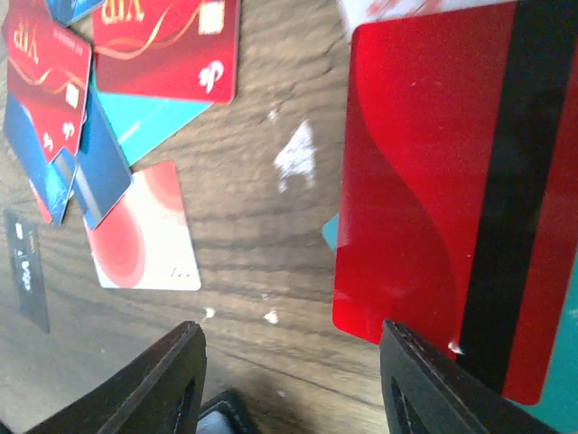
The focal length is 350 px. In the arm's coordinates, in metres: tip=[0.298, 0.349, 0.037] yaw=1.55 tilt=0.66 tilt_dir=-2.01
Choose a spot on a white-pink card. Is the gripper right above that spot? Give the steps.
White-pink card: at (144, 231)
Where the gripper would land: (330, 316)
Error right in the image ≈ -0.096 m
Error up in the image ≈ 0.015 m
Image right, in the arm's axes = (cos(yaw), sin(yaw)) = (cos(1.55), sin(1.55)) = (0.021, 1.000)
Image up, in the arm's axes = (-sin(yaw), cos(yaw)) = (-1.000, 0.021)
Move = error right × image right + error up × image up = -0.096 × (0.021, 1.000) + 0.015 × (-1.000, 0.021) = (-0.017, -0.096) m
Target = tip + move = (0.298, 0.349) + (-0.017, -0.096) = (0.281, 0.253) m
Length of the move = √((-0.017)² + (-0.096)²) = 0.097 m
Lined up (within 0.02 m)? 0.097 ≥ 0.02, so no
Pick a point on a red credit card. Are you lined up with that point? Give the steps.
Red credit card: at (424, 182)
Where the gripper would land: (330, 316)
Error right in the image ≈ 0.027 m
Error up in the image ≈ 0.044 m
Image right, in the arm's axes = (cos(yaw), sin(yaw)) = (cos(1.55), sin(1.55)) = (0.021, 1.000)
Image up, in the arm's axes = (-sin(yaw), cos(yaw)) = (-1.000, 0.021)
Move = error right × image right + error up × image up = 0.027 × (0.021, 1.000) + 0.044 × (-1.000, 0.021) = (-0.043, 0.028) m
Target = tip + move = (0.298, 0.349) + (-0.043, 0.028) = (0.255, 0.377) m
Length of the move = √((-0.043)² + 0.028²) = 0.051 m
Lined up (within 0.02 m)? 0.051 ≥ 0.02, so no
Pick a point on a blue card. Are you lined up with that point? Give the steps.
Blue card: at (99, 164)
Where the gripper would land: (330, 316)
Error right in the image ≈ -0.126 m
Error up in the image ≈ 0.045 m
Image right, in the arm's axes = (cos(yaw), sin(yaw)) = (cos(1.55), sin(1.55)) = (0.021, 1.000)
Image up, in the arm's axes = (-sin(yaw), cos(yaw)) = (-1.000, 0.021)
Move = error right × image right + error up × image up = -0.126 × (0.021, 1.000) + 0.045 × (-1.000, 0.021) = (-0.048, -0.125) m
Target = tip + move = (0.298, 0.349) + (-0.048, -0.125) = (0.250, 0.224) m
Length of the move = √((-0.048)² + (-0.125)²) = 0.134 m
Lined up (within 0.02 m)? 0.134 ≥ 0.02, so no
